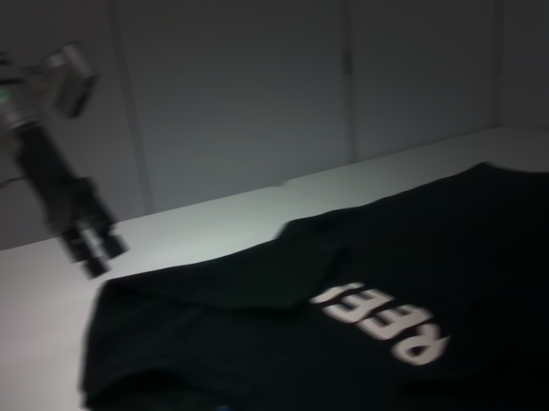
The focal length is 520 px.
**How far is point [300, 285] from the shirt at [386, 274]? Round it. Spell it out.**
nine centimetres

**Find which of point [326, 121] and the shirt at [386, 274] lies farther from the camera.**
point [326, 121]

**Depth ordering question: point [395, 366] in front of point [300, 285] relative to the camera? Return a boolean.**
true

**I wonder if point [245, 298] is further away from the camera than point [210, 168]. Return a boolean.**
false

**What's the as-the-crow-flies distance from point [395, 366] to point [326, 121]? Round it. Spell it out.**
sixty-eight centimetres

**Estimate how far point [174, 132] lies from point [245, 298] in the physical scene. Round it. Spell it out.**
forty-five centimetres

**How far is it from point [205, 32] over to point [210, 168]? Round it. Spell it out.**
twenty-three centimetres

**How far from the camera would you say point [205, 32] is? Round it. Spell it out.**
eighty-five centimetres

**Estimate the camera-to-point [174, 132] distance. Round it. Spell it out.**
eighty-seven centimetres

